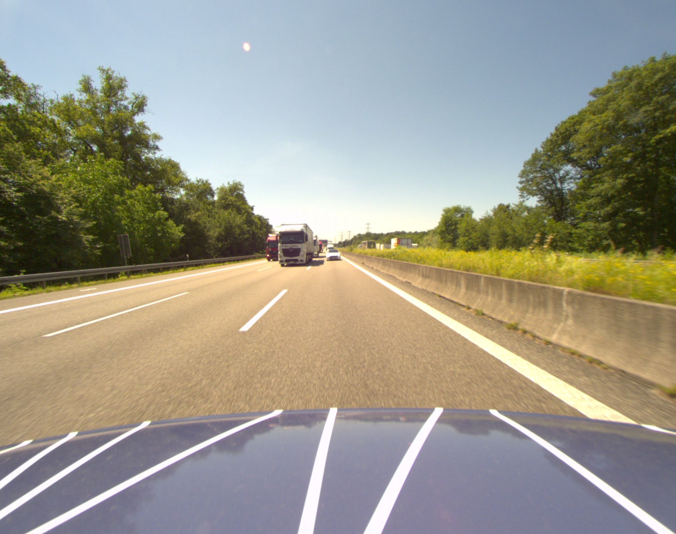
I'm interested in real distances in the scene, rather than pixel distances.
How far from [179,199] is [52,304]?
5560 centimetres

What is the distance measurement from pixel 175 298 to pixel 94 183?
83.0 ft

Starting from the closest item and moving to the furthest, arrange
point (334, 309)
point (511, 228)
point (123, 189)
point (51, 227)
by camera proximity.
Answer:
point (334, 309), point (51, 227), point (123, 189), point (511, 228)

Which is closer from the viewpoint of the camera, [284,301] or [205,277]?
[284,301]

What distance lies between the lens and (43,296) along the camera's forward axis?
13168 mm

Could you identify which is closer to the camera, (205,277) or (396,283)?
(396,283)

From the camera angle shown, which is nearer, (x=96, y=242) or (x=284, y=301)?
(x=284, y=301)

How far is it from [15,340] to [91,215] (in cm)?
2351

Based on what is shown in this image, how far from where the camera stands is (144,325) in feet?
23.7

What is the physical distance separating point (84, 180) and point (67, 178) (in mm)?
2241

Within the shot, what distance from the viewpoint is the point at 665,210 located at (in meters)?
40.4

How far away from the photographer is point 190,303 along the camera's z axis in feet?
33.1

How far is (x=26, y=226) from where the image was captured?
735 inches

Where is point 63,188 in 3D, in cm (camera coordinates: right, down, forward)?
(-1909, -547, 2114)

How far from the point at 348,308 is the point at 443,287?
2.95 m

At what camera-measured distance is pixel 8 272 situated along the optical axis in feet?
60.7

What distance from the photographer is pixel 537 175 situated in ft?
228

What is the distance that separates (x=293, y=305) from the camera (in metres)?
9.12

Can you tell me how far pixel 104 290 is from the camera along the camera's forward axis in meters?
14.7

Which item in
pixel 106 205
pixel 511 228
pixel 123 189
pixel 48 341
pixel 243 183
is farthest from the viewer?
pixel 243 183

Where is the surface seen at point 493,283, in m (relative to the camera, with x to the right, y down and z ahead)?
(3.23, 0.33, 6.52)

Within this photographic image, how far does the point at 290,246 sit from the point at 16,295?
1782cm

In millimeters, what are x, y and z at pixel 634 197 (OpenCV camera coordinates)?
(38576, -9125, 40706)
